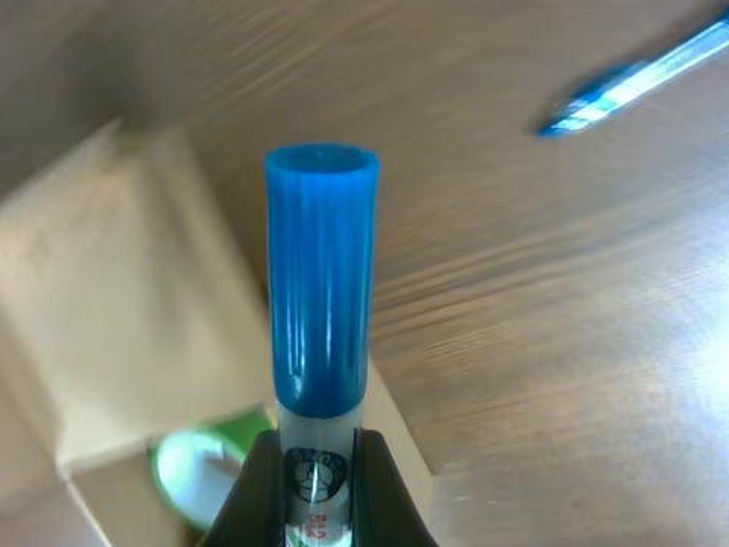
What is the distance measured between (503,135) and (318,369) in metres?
0.235

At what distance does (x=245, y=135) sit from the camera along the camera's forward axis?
0.306 m

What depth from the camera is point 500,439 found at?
334mm

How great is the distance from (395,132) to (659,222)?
148 mm

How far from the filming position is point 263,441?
0.274 feet

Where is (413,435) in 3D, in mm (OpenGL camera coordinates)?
(34, -113, -348)

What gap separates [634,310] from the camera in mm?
289

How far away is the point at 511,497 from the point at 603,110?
0.830 feet

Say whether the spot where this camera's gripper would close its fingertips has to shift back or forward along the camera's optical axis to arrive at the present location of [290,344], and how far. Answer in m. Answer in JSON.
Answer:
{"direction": "back", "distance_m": 0.022}

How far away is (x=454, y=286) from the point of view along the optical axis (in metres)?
0.308

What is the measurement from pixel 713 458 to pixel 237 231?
1.055ft

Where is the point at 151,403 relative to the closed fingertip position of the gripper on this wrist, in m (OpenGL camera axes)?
(-0.109, -0.037, -0.168)

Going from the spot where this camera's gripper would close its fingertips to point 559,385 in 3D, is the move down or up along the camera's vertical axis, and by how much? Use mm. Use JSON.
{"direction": "down", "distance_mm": 34}

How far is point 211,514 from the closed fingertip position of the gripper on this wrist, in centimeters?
31.4

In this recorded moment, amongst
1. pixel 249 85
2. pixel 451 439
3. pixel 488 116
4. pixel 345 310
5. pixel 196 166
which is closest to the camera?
pixel 345 310

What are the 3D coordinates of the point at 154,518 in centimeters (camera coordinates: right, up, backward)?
(-15.5, -18.1, -34.9)

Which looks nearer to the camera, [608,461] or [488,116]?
[488,116]

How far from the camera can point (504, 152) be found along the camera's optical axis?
0.277m

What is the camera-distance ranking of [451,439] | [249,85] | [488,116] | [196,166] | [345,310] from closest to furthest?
1. [345,310]
2. [488,116]
3. [249,85]
4. [196,166]
5. [451,439]

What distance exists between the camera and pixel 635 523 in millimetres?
331

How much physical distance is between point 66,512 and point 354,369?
547 millimetres

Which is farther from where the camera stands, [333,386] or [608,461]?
[608,461]

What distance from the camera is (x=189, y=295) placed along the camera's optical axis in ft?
0.780

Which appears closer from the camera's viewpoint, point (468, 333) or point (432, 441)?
point (468, 333)

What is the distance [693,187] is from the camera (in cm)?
26.3

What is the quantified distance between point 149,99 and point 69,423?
0.211 m

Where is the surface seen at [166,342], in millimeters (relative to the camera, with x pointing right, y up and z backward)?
(-103, -36, -249)
